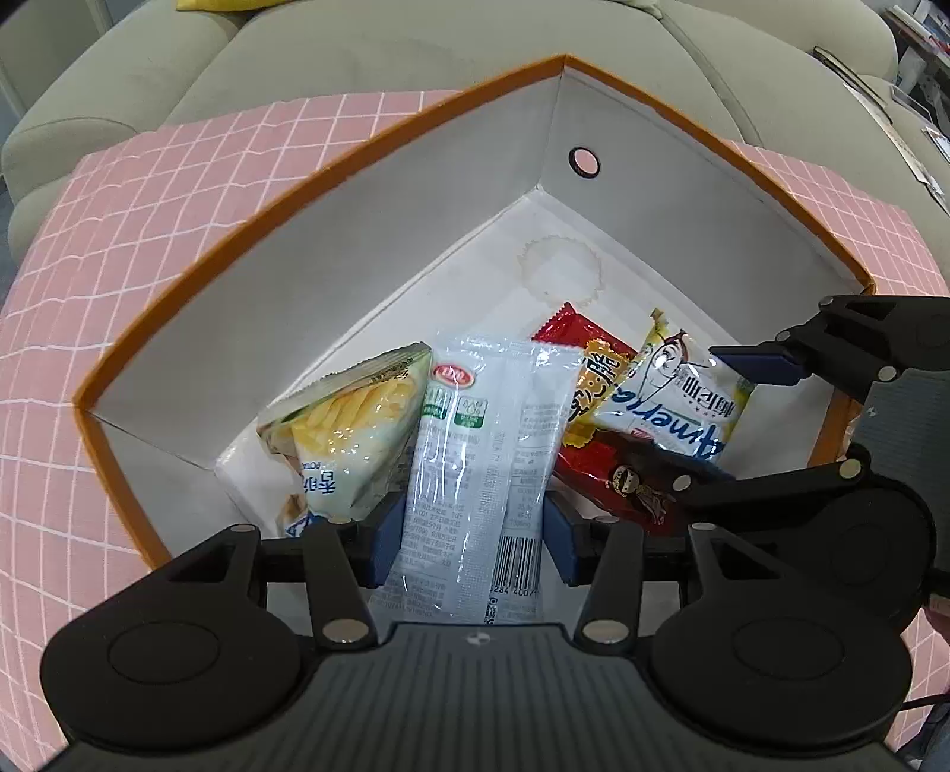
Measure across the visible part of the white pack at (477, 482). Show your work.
Physical size ≈ 4.7 cm
Opposite edges: (411, 471), (543, 494)
Size in the image = sqrt((543 - 411)^2 + (494 - 471)^2) = 134 px
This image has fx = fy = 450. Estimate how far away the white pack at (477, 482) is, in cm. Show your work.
Distance = focal length * physical size / size in the image = 450 * 4.7 / 134 = 15.8 cm
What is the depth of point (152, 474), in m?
0.141
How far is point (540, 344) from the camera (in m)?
0.170
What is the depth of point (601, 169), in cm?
24.6
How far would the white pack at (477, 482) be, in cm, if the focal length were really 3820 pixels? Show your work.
Distance = focal length * physical size / size in the image = 3820 * 4.7 / 134 = 134.0 cm
